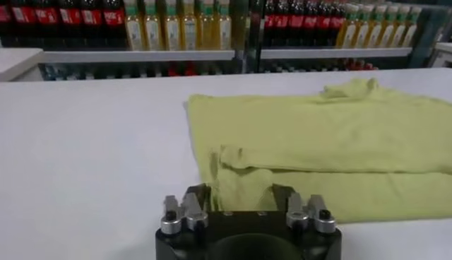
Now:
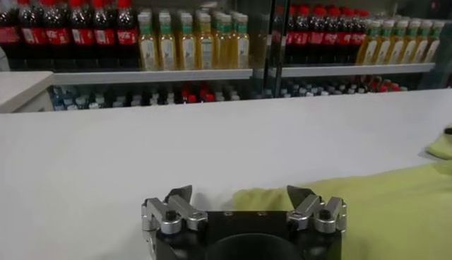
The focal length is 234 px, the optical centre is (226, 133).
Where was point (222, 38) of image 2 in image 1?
[205, 20]
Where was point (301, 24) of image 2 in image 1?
[281, 7]
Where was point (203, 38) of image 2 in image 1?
[186, 20]
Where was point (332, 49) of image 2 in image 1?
[312, 32]
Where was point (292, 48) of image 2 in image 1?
[272, 30]
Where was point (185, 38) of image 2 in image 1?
[169, 19]
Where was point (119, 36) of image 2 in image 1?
[105, 16]
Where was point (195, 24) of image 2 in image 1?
[179, 6]
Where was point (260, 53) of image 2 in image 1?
[241, 35]
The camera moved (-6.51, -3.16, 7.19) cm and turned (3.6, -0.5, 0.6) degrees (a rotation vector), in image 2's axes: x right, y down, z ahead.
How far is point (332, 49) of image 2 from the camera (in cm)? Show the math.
Match in image 1: (312, 32)
Lens distortion: small
Corrected for the turn = (312, 32) rotated by (-3.6, 0.5, -0.6) degrees = (311, 48)
Shift in x = 311 - 332 = -21 px
Pixels from centre = 311 - 226 = 85 px
Depth = (focal length × move right - pixels from centre × move ahead) / shift = (234 × (-6.51) - 85 × 7.19) / (-21) = (-1523.34 - 611.15) / (-21) = -2134.49 / (-21) = 101.6 cm
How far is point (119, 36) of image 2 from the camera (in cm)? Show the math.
Match in image 1: (105, 16)
Lens distortion: small
Corrected for the turn = (105, 16) rotated by (-3.6, 0.5, -0.6) degrees = (110, 36)
Shift in x = 110 - 119 = -9 px, too small to triangulate
Depth by eye ≈ 79.4 cm
